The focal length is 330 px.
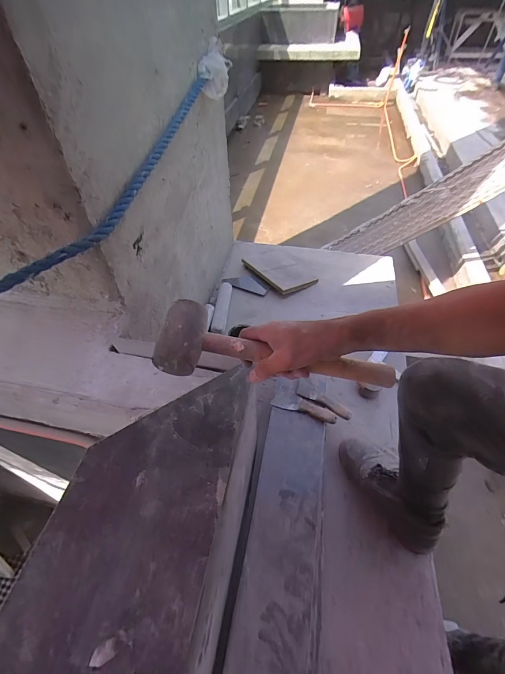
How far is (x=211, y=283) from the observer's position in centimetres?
136.7

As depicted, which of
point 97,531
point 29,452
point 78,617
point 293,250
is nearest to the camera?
point 78,617

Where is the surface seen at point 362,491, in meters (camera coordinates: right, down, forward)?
(0.295, 0.414, 0.890)

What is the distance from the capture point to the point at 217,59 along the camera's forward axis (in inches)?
40.55

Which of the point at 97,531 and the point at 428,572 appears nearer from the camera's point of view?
the point at 97,531

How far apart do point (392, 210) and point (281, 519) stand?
8.132ft

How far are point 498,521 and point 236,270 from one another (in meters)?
1.682

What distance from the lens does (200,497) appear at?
45.8cm

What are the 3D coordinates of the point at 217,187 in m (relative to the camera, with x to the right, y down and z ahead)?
(-0.133, -0.560, 1.252)

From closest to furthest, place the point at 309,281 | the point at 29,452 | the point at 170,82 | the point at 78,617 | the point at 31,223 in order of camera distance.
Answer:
1. the point at 78,617
2. the point at 31,223
3. the point at 170,82
4. the point at 29,452
5. the point at 309,281

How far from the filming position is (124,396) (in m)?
0.601

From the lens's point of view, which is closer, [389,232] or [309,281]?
[309,281]

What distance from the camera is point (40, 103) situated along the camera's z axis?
1.514 ft

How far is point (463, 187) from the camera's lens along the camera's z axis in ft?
7.048

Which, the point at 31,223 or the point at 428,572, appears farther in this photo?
the point at 428,572

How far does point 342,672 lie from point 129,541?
54.0 cm

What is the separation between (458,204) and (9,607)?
2579 mm

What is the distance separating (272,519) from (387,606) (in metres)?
0.303

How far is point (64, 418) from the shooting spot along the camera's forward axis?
632mm

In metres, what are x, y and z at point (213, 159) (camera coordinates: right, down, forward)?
(-0.135, -0.615, 1.155)

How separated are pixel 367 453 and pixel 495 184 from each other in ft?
6.403

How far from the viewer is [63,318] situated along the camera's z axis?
74.9cm

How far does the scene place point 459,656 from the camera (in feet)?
2.809
